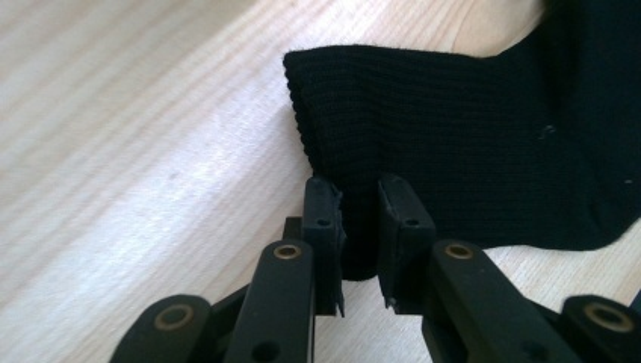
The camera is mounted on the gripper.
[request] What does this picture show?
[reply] It shows a dark gripper with its two fingers around part of a black ribbed, sock-like fabric item on a pale wooden surface.
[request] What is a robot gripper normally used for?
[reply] It is used to grasp, hold and move objects.
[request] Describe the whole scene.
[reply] A black ribbed piece of fabric that looks like a sock lies on a light wood-grain surface. A dark two-fingered gripper reaches in from the bottom, with its fingertips on either side of a part of the fabric's edge. Light reflects off the surface on the left.
[request] distance from camera to pixel 265,280?
[reply] 6.2 centimetres
